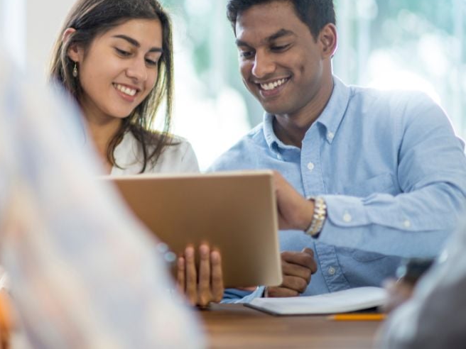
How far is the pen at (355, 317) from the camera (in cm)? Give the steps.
Edges: (331, 316), (385, 316)
Physical span across the line of sight ≈ 7.6 cm
Span in the image = 385 − 331 = 54 px
Focal length ≈ 1520 px
Depth = focal length × physical span / span in the image = 1520 × 7.6 / 54 = 213.9 cm
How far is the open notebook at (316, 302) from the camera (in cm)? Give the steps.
Edges: (248, 306), (386, 293)
Physical span across the line of sight ≈ 20.2 cm
Span in the image = √((386 − 248)² + (306 − 293)²) = 139 px
Depth = focal length × physical span / span in the image = 1520 × 20.2 / 139 = 220.9 cm
